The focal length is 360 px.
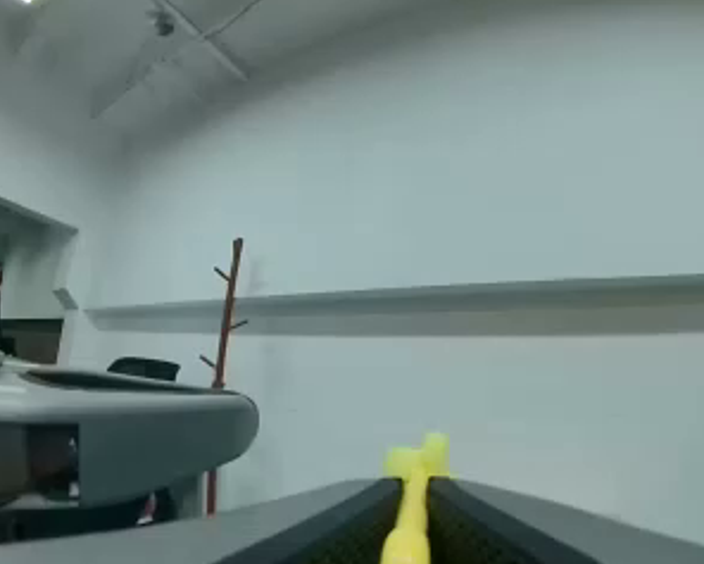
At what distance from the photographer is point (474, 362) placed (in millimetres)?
1201

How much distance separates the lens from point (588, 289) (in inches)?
40.81

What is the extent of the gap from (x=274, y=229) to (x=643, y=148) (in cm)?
154.7

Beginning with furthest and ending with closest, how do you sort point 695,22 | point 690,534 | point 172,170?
point 172,170 → point 695,22 → point 690,534

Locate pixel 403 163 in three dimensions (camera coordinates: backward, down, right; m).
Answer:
(-1.430, -0.489, 0.200)

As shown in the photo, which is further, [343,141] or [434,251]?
[343,141]

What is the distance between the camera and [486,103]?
51.76 inches

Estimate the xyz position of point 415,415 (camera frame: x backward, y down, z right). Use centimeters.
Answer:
(-125.8, 49.3, 22.4)

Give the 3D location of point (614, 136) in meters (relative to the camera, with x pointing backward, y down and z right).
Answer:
(-1.008, -0.528, 0.892)

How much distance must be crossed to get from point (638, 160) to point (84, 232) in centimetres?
386.2

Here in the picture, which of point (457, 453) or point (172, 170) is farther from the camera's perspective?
point (172, 170)

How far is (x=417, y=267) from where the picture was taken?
49.44 inches

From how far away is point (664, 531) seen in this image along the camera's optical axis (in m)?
0.71

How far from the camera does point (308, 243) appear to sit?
156.1 cm

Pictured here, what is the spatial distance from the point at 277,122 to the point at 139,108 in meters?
1.75

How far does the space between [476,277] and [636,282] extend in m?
0.52

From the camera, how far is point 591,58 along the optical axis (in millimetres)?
1131

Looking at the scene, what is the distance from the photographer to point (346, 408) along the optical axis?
4.633ft

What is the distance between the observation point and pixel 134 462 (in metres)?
0.09

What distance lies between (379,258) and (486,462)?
0.83 m

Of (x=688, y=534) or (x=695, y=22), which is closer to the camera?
(x=688, y=534)

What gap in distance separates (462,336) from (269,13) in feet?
6.84

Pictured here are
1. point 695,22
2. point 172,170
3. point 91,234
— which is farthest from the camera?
point 91,234
